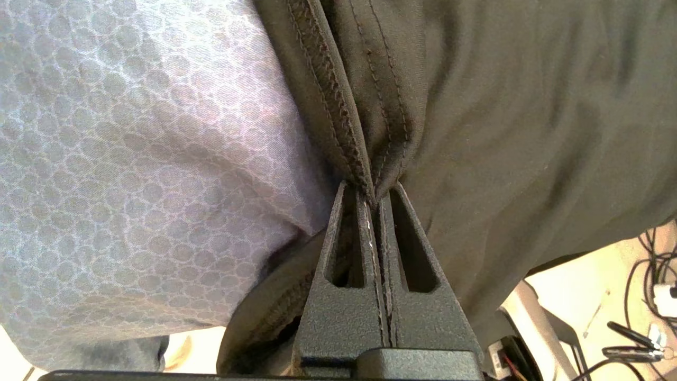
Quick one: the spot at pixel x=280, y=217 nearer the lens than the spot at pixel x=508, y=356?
Yes.

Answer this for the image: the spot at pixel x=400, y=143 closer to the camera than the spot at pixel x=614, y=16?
Yes.

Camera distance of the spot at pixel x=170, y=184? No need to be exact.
It's 123mm away.

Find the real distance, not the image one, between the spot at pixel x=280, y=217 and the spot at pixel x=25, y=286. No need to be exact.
Approximately 95mm.

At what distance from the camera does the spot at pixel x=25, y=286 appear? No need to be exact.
The camera is 124mm from the spot at pixel x=25, y=286.

